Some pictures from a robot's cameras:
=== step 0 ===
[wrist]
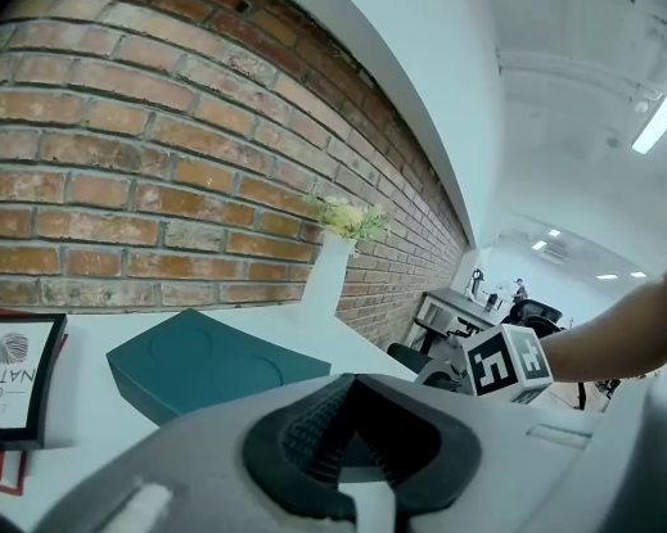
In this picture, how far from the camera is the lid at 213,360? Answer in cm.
It's about 19.7 centimeters away.
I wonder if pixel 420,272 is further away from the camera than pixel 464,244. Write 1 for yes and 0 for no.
0
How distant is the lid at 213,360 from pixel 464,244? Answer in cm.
Around 271.9 centimeters, point to point.
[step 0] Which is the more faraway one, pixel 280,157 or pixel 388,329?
Pixel 388,329 is more distant.
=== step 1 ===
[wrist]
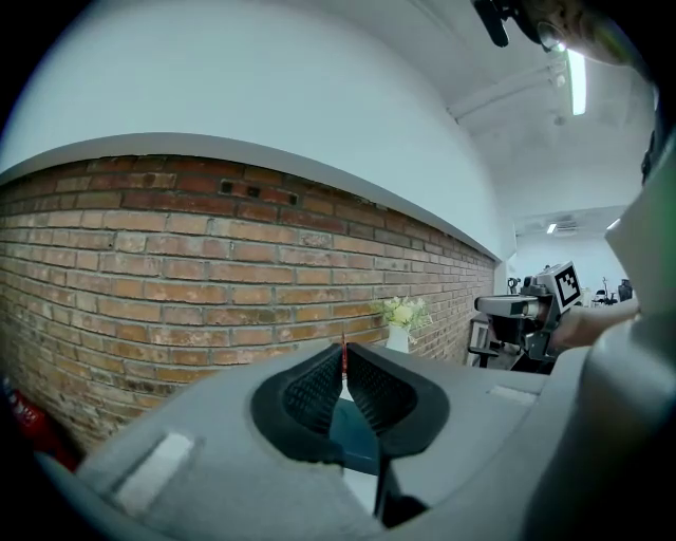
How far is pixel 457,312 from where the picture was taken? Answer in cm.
It's about 108.2 centimeters away.
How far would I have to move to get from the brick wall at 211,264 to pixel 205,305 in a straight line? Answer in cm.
I'd say 10.9 centimeters.
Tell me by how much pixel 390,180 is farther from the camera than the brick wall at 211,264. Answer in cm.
Looks like 13.1 centimeters.
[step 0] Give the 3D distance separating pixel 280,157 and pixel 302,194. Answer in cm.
It's about 10.4 centimeters.
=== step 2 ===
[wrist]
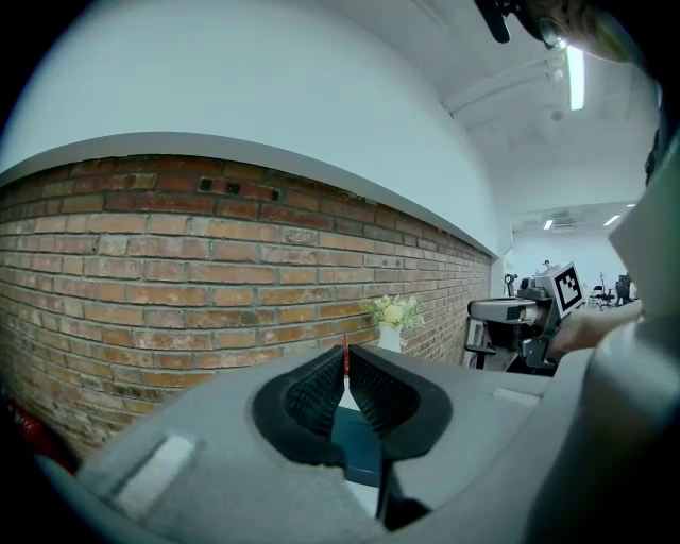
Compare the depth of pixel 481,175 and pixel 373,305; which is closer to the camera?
Pixel 373,305 is the nearer one.
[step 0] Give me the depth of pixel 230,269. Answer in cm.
Approximately 41.1 centimeters.
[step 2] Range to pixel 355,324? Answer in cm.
It's about 57.5 centimeters away.
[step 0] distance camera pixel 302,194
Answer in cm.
Somewhere near 47.2 centimeters.
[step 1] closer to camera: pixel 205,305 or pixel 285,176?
Pixel 205,305.
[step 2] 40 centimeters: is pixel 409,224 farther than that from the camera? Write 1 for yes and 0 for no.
1
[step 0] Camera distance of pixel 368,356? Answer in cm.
Its depth is about 42.0 centimeters.
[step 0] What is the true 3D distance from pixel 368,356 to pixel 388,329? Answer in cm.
90.9 centimeters or so.
